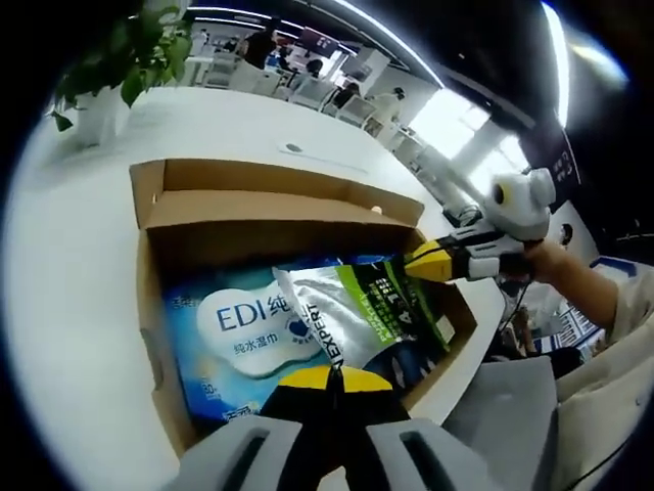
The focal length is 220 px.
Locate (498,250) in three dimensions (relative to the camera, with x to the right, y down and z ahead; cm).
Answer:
(15.6, -1.6, 16.6)

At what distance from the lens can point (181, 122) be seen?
30.8 centimetres

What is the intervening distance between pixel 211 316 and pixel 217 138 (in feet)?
1.267

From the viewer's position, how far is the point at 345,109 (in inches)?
90.67

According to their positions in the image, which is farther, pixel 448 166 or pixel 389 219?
pixel 448 166

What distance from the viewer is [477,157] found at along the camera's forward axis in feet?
10.651

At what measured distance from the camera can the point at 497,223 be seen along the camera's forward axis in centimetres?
18.8

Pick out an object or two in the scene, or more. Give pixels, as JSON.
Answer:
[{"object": "potted plant", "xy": [102, 87]}, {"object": "open cardboard shoe box", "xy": [153, 338]}]

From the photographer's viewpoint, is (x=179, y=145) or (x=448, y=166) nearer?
(x=179, y=145)

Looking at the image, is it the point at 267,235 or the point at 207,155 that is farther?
the point at 207,155

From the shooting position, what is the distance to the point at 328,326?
13.6 cm

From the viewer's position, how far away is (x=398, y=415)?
61 mm

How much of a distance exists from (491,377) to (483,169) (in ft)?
14.692

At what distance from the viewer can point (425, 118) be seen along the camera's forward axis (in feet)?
12.364

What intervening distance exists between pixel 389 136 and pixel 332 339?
14.095 feet

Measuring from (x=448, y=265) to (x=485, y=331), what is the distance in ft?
1.233

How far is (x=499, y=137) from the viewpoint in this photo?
2.786 m

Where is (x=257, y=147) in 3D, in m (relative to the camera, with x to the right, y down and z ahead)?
(-0.166, -0.246, 0.374)
